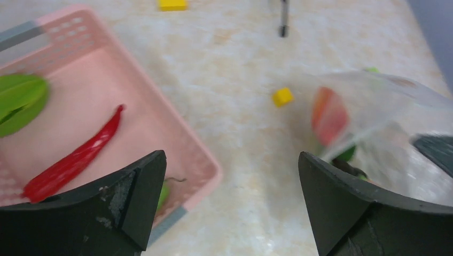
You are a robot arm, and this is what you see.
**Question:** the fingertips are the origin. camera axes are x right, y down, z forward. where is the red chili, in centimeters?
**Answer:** (-22.2, 4.4, 13.8)

